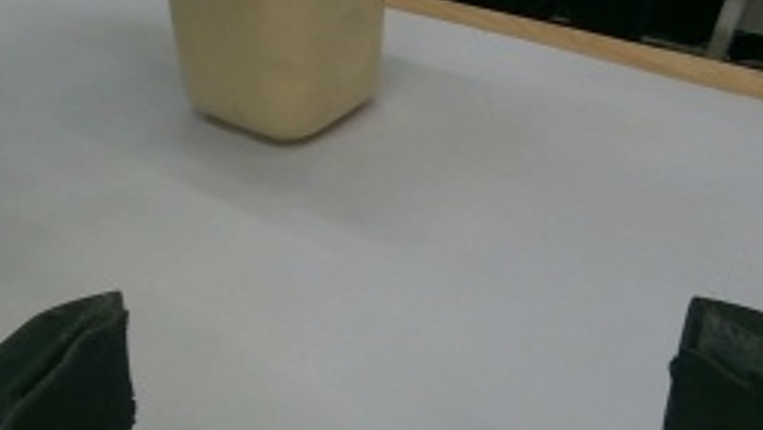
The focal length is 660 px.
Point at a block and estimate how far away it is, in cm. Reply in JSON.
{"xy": [280, 28], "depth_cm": 27.2}
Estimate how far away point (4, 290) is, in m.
0.239
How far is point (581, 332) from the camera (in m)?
0.220
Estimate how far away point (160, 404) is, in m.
0.199
